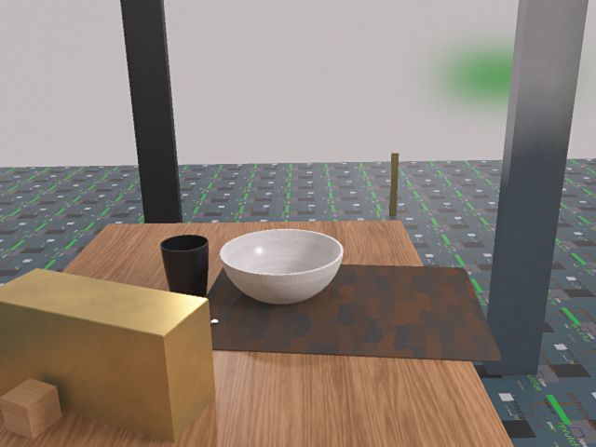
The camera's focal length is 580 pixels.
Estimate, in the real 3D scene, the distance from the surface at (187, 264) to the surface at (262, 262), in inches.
5
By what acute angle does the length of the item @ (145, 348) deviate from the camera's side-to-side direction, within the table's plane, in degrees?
22
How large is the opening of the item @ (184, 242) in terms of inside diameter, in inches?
2
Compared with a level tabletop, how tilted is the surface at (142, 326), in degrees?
2
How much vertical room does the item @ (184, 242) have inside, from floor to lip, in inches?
3
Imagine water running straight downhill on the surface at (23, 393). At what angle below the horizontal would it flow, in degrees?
0
